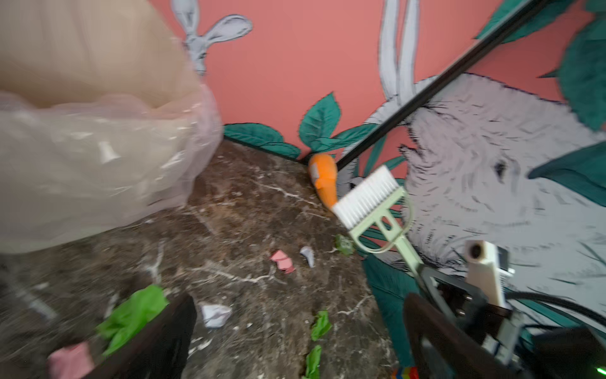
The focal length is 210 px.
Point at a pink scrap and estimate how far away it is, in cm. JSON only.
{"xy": [281, 258], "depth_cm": 53.5}
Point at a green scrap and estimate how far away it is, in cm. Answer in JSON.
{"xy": [146, 303], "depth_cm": 31.7}
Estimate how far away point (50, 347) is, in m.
0.253
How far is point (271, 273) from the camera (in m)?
0.500
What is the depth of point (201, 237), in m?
0.437
